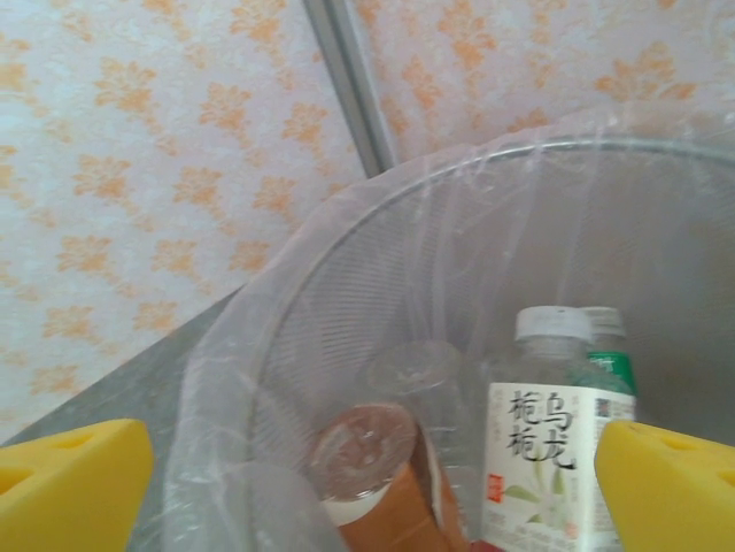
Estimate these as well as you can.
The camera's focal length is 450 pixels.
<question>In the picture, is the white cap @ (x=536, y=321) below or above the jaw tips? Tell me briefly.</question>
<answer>In the picture, the white cap @ (x=536, y=321) is above the jaw tips.</answer>
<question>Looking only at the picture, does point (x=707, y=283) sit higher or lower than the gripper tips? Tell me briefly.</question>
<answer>Point (x=707, y=283) is higher in the picture.</answer>
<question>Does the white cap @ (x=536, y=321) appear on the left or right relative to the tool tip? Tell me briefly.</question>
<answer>With respect to the fingers, the white cap @ (x=536, y=321) is located on the right.</answer>
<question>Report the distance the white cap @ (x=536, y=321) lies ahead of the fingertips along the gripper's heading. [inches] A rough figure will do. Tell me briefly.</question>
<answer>The approach-axis offset between the TCP and the white cap @ (x=536, y=321) is 6 in.</answer>
